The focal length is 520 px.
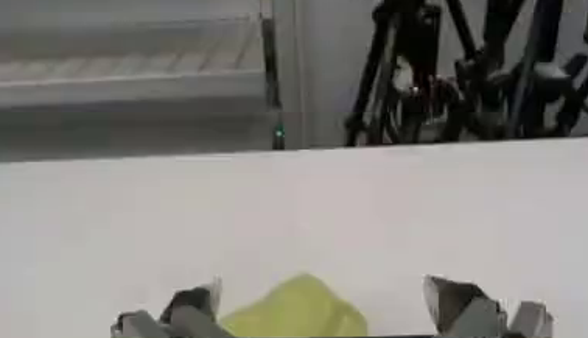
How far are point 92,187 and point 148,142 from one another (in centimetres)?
89.9

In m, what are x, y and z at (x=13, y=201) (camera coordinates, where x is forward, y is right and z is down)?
(0.395, -0.212, 0.025)

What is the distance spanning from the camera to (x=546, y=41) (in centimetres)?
96.6

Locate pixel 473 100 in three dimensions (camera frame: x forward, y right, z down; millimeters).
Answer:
(948, 335, -127)

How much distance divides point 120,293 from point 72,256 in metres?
0.06

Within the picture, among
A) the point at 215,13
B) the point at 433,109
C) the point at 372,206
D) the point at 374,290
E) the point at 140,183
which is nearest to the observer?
the point at 374,290

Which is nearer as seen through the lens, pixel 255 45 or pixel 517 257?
pixel 517 257

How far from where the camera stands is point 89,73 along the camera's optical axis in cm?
91.5

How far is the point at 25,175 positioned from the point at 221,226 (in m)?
0.20

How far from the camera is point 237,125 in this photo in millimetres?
1243

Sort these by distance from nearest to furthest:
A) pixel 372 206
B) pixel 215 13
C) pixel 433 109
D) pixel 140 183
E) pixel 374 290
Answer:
pixel 374 290, pixel 372 206, pixel 140 183, pixel 433 109, pixel 215 13

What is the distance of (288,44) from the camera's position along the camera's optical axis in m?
1.15

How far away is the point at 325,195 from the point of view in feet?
1.21

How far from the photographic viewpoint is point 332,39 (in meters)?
1.32

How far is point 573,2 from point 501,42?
22.0 centimetres

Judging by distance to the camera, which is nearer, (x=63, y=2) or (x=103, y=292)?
(x=103, y=292)

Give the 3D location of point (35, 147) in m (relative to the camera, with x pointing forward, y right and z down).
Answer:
(1.297, -0.639, -0.053)

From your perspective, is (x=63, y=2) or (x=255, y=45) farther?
(x=63, y=2)

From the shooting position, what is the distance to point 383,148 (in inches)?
16.91

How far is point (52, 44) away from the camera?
43.06 inches

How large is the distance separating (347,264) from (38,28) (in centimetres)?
116.6

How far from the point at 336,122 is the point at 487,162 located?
3.306 ft

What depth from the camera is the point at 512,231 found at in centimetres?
31.5
